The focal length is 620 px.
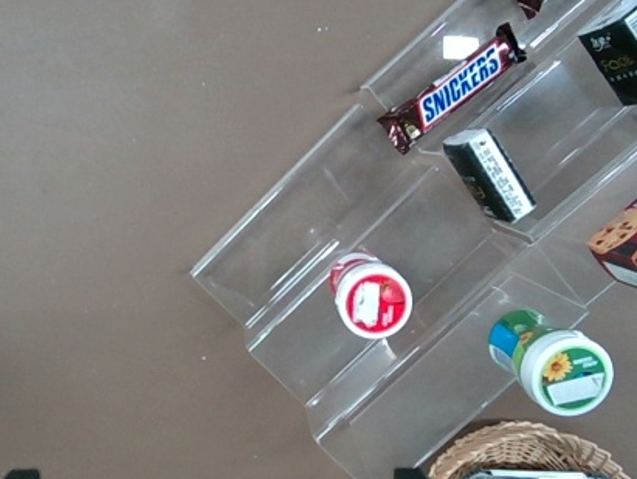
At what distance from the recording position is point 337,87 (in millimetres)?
582

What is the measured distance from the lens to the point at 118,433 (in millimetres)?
606

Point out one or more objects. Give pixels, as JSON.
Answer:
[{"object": "clear stepped rack", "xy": [437, 267]}]

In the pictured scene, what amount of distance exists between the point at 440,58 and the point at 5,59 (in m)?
0.401

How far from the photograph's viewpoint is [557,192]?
0.594 metres

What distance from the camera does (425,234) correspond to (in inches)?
23.86

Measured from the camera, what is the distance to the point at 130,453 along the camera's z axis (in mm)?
609

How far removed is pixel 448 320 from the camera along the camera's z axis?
19.73 inches

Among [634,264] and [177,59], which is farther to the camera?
[177,59]

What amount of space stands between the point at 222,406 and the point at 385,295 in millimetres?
271

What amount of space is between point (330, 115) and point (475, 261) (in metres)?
0.198

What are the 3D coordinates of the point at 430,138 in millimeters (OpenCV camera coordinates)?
(100, -91, 572)

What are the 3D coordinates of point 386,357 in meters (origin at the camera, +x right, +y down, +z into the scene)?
(0.061, 0.106, 0.559)

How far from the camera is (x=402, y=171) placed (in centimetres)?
59.9

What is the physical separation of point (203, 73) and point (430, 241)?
0.267m

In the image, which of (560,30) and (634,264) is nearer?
(634,264)

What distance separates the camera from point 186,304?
23.43 inches

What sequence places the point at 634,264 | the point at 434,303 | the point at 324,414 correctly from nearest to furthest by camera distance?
1. the point at 634,264
2. the point at 324,414
3. the point at 434,303
